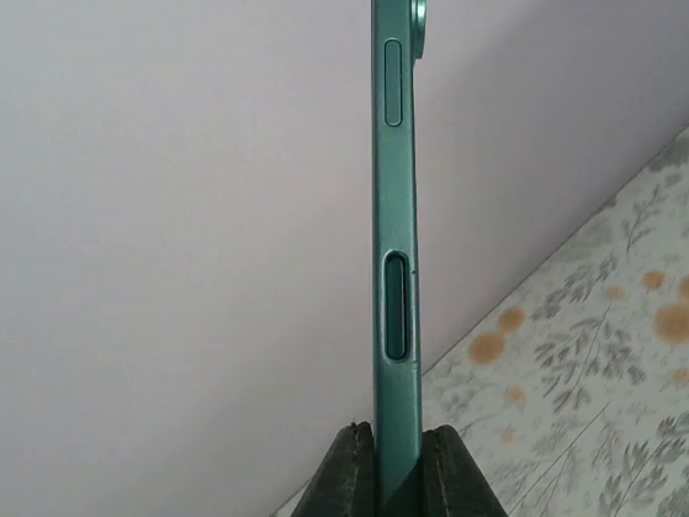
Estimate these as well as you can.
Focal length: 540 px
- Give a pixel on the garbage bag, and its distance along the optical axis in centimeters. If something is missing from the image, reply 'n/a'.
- n/a
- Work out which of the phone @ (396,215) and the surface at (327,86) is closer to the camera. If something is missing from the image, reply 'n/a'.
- The phone @ (396,215).
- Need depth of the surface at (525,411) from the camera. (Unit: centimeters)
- 46.9 cm.
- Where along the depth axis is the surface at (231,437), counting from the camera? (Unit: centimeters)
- 51.6 cm.
